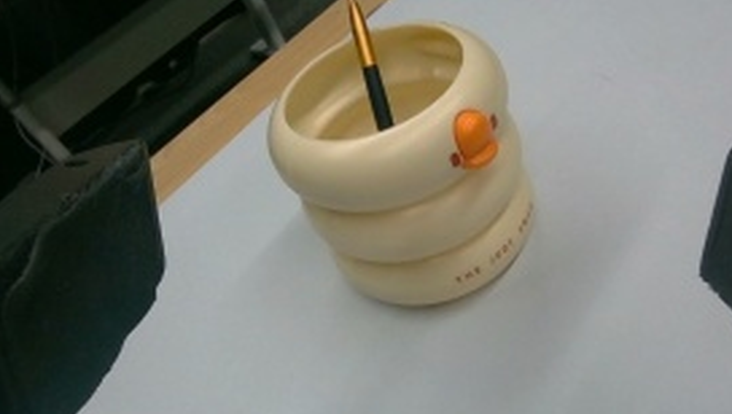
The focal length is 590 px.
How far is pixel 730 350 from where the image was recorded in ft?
0.687

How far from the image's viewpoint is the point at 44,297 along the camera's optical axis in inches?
2.71

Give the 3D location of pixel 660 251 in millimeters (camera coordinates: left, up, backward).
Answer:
(-128, -19, -247)

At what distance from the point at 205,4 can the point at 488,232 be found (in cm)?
188.2

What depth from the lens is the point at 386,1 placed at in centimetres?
55.9

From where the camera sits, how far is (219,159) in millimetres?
425

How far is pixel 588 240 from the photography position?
26.4 centimetres

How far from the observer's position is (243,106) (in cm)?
51.1

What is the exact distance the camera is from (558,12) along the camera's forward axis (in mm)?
405

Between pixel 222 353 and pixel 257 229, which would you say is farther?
pixel 257 229

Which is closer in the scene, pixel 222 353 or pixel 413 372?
pixel 413 372

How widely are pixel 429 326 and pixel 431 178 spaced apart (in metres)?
0.082

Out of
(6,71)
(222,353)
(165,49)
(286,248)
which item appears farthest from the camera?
(165,49)

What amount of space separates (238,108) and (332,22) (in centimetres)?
13.6

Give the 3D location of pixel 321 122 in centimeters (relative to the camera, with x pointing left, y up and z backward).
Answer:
(2.1, 4.1, -28.5)

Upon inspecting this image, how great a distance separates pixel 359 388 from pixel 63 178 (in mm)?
196

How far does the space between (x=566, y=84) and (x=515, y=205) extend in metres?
0.132

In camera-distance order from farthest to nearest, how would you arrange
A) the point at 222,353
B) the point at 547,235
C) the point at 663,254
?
1. the point at 222,353
2. the point at 547,235
3. the point at 663,254

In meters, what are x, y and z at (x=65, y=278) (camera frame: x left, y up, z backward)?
(0.036, -0.009, -0.072)

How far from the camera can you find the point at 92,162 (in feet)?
0.278

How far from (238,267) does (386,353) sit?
0.115 metres

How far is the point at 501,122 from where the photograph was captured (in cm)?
22.6
